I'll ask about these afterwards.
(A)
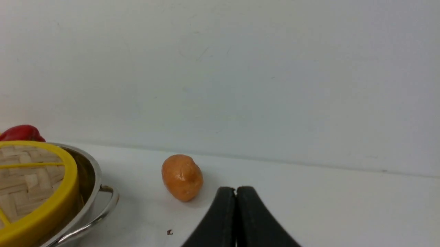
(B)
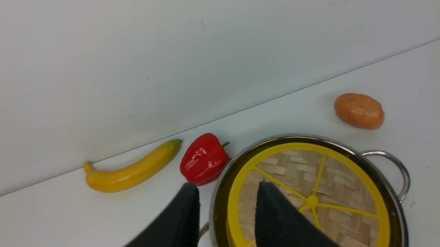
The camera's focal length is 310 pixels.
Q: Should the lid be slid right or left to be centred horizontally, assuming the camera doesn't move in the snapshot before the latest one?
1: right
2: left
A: 1
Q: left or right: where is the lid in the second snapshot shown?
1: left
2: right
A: 2
